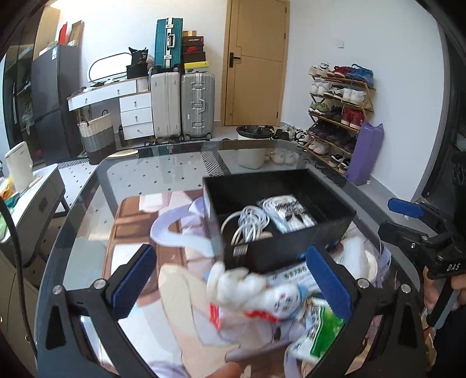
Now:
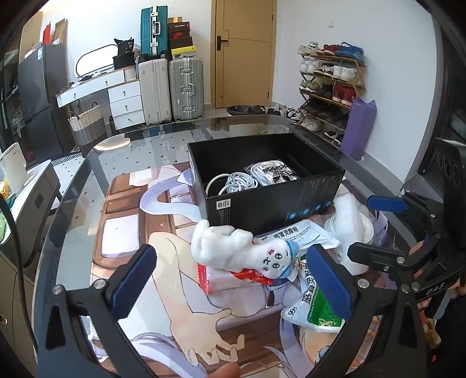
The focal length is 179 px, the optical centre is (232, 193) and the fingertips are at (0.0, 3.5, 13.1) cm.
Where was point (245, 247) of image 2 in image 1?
[259, 293]
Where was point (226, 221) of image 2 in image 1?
[240, 262]
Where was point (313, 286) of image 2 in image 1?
[318, 325]
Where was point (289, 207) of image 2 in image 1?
[300, 249]
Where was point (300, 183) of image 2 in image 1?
[313, 229]
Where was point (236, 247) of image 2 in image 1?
[250, 293]
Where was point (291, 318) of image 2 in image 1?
[296, 353]
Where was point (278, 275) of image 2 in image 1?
[287, 316]
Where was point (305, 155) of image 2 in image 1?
[318, 192]
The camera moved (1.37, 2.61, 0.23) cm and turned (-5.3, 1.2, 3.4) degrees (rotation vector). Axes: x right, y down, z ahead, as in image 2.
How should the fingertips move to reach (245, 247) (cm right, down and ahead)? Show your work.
Match in image 1: (259, 293)
Lens distortion: too large to triangulate
Depth by eye ≈ 13.6 cm
Right of the camera = (x − centre x) × depth / focal length = (245 − 232) × 13.6 / 179 = 1.0 cm
Down from the camera = (y − centre y) × depth / focal length = (247 − 193) × 13.6 / 179 = 4.1 cm
Offset = (right, down, depth) − fingertips = (1.0, 4.1, 13.6) − (0.0, 3.5, 13.1) = (1.0, 0.6, 0.5) cm
Would closing now pinch that exact spot? yes
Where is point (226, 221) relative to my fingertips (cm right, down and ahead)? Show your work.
Match in image 1: (240, 262)
Lens distortion: too large to triangulate
Depth by eye ≈ 16.8 cm
Right of the camera = (x − centre x) × depth / focal length = (226 − 232) × 16.8 / 179 = -0.6 cm
Down from the camera = (y − centre y) × depth / focal length = (221 − 193) × 16.8 / 179 = 2.6 cm
Offset = (right, down, depth) − fingertips = (-0.6, 2.6, 16.8) − (0.0, 3.5, 13.1) = (-0.6, -0.9, 3.7) cm
Would closing now pinch that exact spot? no
